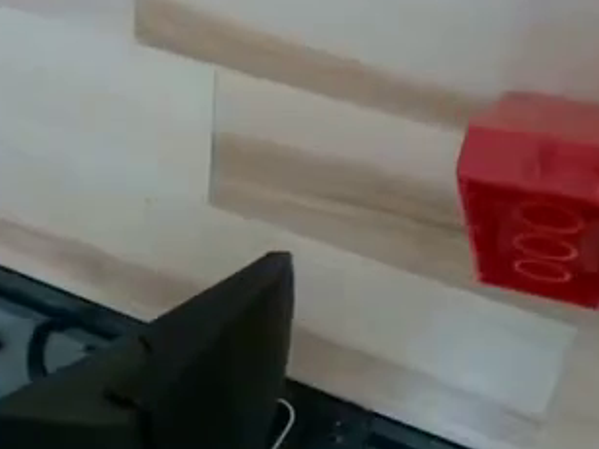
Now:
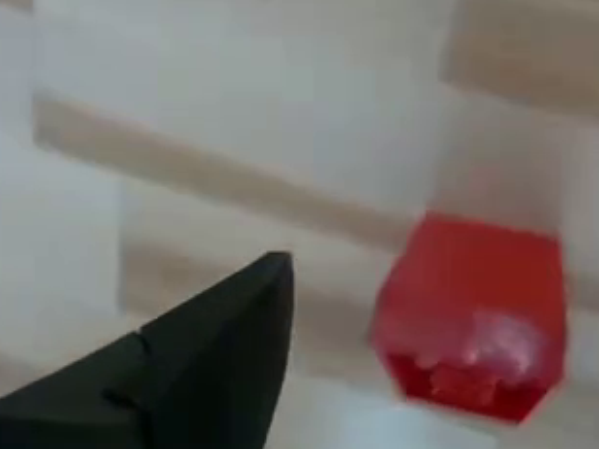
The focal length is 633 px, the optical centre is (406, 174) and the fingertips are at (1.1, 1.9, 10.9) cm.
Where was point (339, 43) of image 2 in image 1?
out of view
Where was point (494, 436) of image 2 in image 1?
[573, 324]
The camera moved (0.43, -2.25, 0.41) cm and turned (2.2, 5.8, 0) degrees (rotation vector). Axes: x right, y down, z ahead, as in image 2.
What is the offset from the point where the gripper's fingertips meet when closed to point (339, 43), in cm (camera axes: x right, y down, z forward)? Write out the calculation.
Same point in image 1: out of view, so can't triangulate
Depth by eye ≈ 13.8 cm
Right of the camera = (x − centre x) × depth ÷ focal length = (339 − 406) × 13.8 ÷ 633 = -1.5 cm
Down from the camera = (y − centre y) × depth ÷ focal length = (43 − 174) × 13.8 ÷ 633 = -2.9 cm
Offset = (right, down, depth) − fingertips = (-1.5, -2.9, 13.8) − (1.1, 1.9, 10.9) = (-2.6, -4.8, 2.9) cm
Between the fingers? no
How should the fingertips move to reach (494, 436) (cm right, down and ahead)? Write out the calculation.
Same point in image 1: (573, 324)
Lens distortion: small
Without the rotation = (573, 324) rotated by (-2.2, -5.8, 0) degrees = (507, 346)
Parallax in y = 346 − 436 = -90 px
Pixels from centre = 346 − 174 = 172 px
Depth = (focal length × move down − pixels from centre × move ahead) ÷ parallax = (633 × (-2.25) − 172 × 0.41) ÷ (-90) = (-1424.25 − 70.52) ÷ (-90) = -1494.77 ÷ (-90) = 16.6 cm
Right of the camera = (x − centre x) × depth ÷ focal length = (494 − 406) × 16.6 ÷ 633 = 2.3 cm
Down from the camera = (y − centre y) × depth ÷ focal length = (436 − 174) × 16.6 ÷ 633 = 6.9 cm
Offset = (right, down, depth) − fingertips = (2.3, 6.9, 16.6) − (1.1, 1.9, 10.9) = (1.2, 5.0, 5.7) cm
Between the fingers? no
